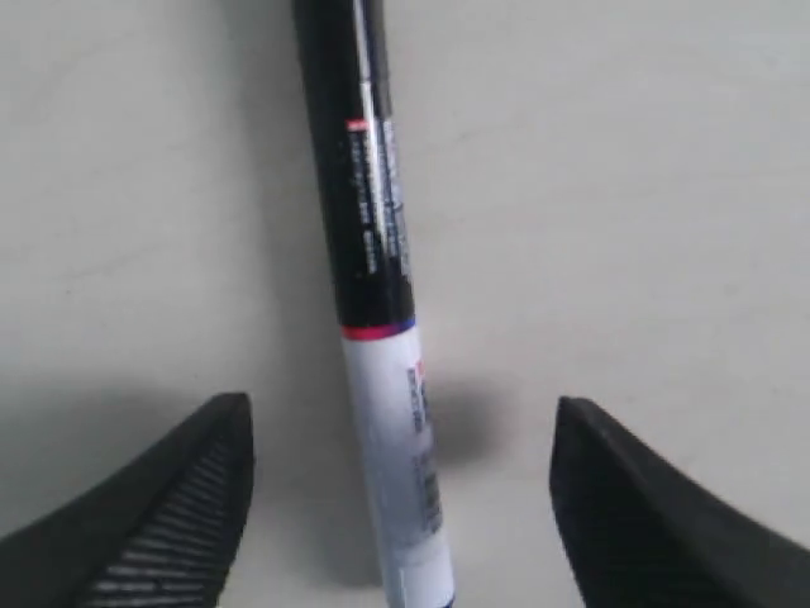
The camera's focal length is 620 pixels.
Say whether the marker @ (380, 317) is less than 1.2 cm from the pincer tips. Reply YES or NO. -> NO
